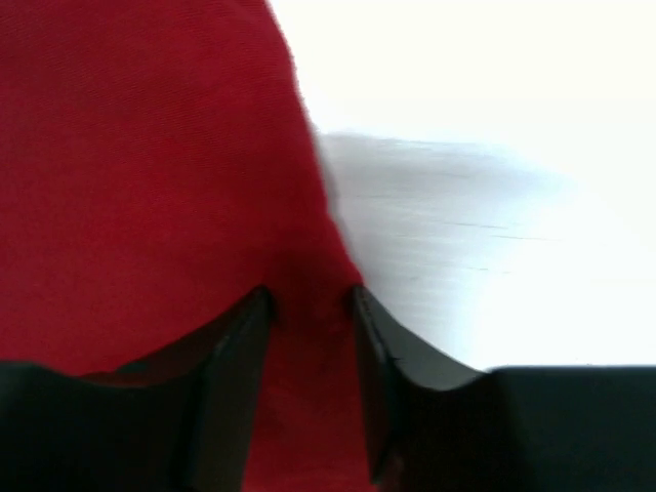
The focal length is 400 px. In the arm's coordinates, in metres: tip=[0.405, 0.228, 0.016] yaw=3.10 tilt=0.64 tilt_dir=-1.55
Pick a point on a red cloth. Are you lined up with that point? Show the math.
Red cloth: at (162, 192)
Going straight down, the gripper lands at: (311, 296)
Error right in the picture ~ -0.050 m
Error up in the picture ~ 0.039 m
Picture right, in the arm's axes = (cos(yaw), sin(yaw)) = (cos(3.10), sin(3.10)) = (-0.999, 0.042)
Picture up, in the arm's axes = (-sin(yaw), cos(yaw)) = (-0.042, -0.999)
Move = error right * picture right + error up * picture up = -0.050 * (-0.999, 0.042) + 0.039 * (-0.042, -0.999) = (0.048, -0.041) m
Goal = tip + move = (0.405, 0.228) + (0.048, -0.041) = (0.453, 0.187) m
Distance to move = sqrt(0.048**2 + (-0.041)**2) = 0.063 m
Lined up (within 0.02 m)? 0.063 >= 0.02, so no
